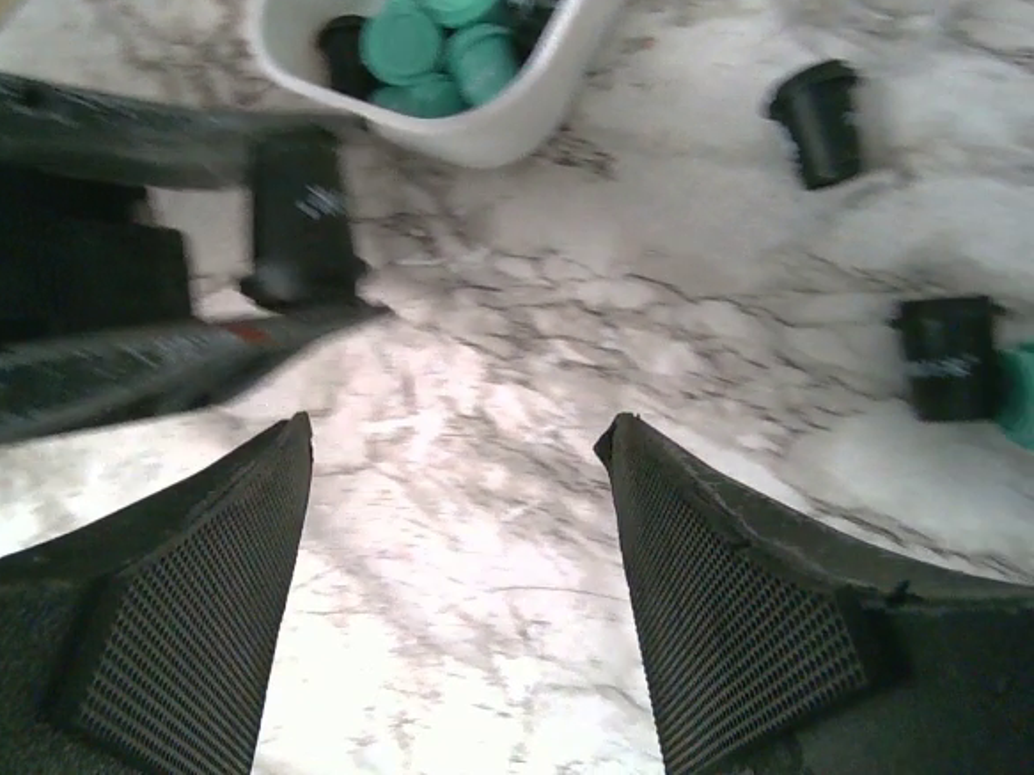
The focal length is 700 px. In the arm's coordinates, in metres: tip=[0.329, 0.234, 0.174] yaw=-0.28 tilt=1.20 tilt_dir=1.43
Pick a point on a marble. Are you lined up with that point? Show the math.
Marble: at (650, 268)
Where the gripper would land if it went straight down: (586, 501)
Error right in the image ≈ 0.034 m
Error up in the image ≈ 0.098 m
Image right, in the arm's axes = (cos(yaw), sin(yaw)) = (cos(-0.28), sin(-0.28)) = (0.961, -0.276)
Image up, in the arm's axes = (-sin(yaw), cos(yaw)) = (0.276, 0.961)
Move = error right × image right + error up × image up = 0.034 × (0.961, -0.276) + 0.098 × (0.276, 0.961) = (0.060, 0.085) m
New position = tip + move = (0.329, 0.234) + (0.060, 0.085) = (0.389, 0.319) m
Distance to move = √(0.060² + 0.085²) = 0.104 m
Lined up (within 0.02 m)? 0.104 ≥ 0.02, so no
